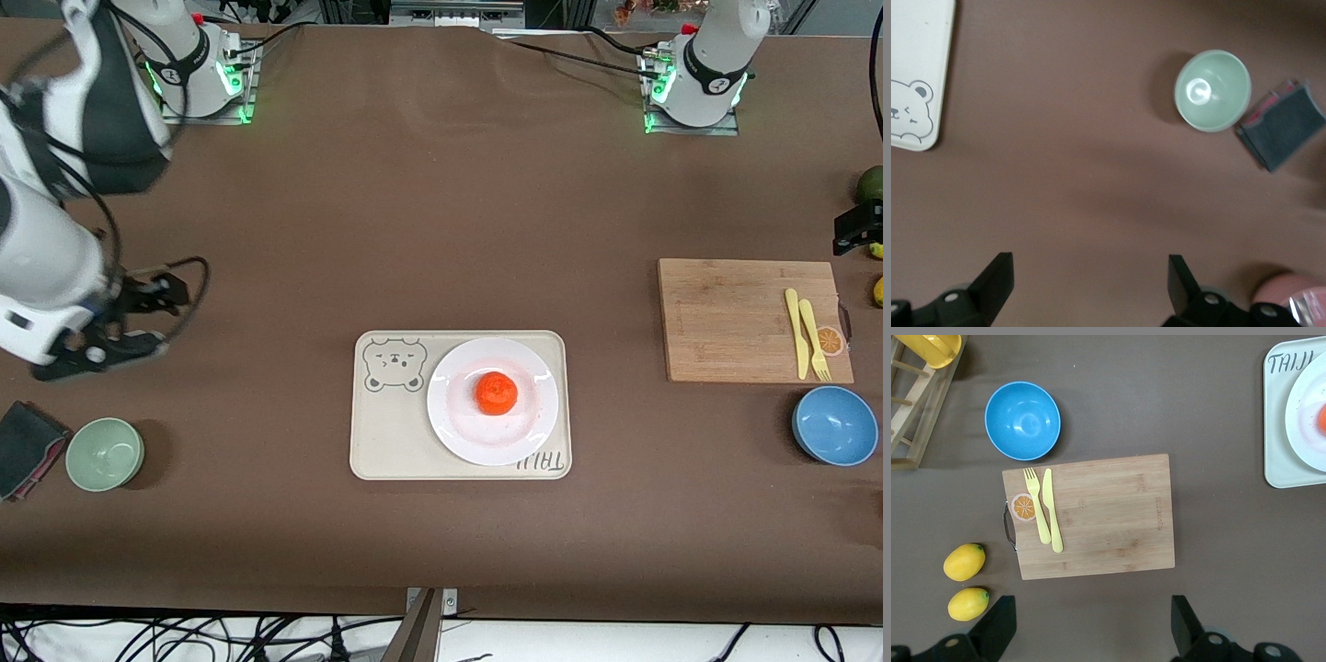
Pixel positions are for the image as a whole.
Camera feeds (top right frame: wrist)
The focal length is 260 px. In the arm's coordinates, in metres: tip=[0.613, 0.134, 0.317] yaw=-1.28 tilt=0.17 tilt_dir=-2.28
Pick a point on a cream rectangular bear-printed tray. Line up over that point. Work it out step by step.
Cream rectangular bear-printed tray: pixel (918, 74)
Where the gripper would land: (1086, 152)
Error right in the picture ~ -0.254 m
Error up in the picture ~ 0.135 m
Picture right, in the arm's axes = (cos(yaw), sin(yaw)) = (cos(-1.28), sin(-1.28)) = (0.287, -0.958)
Picture up, in the arm's axes = (-sin(yaw), cos(yaw)) = (0.958, 0.287)
Move = error right * picture right + error up * picture up = -0.254 * (0.287, -0.958) + 0.135 * (0.958, 0.287) = (0.056, 0.282) m
Goal = tip + move = (0.613, 0.134) + (0.056, 0.282) = (0.669, 0.416) m
Length of the move = sqrt(0.056**2 + 0.282**2) = 0.288 m
Already lined up (within 0.02 m)? 0.288 >= 0.02, so no
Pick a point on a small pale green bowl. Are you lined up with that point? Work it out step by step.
Small pale green bowl: pixel (1211, 90)
Where the gripper would land: (1086, 152)
Error right in the picture ~ 0.219 m
Error up in the picture ~ 0.106 m
Picture right, in the arm's axes = (cos(yaw), sin(yaw)) = (cos(-1.28), sin(-1.28)) = (0.287, -0.958)
Picture up, in the arm's axes = (-sin(yaw), cos(yaw)) = (0.958, 0.287)
Move = error right * picture right + error up * picture up = 0.219 * (0.287, -0.958) + 0.106 * (0.958, 0.287) = (0.164, -0.179) m
Goal = tip + move = (0.613, 0.134) + (0.164, -0.179) = (0.777, -0.045) m
Length of the move = sqrt(0.164**2 + (-0.179)**2) = 0.243 m
Lined up (within 0.02 m)? 0.243 >= 0.02, so no
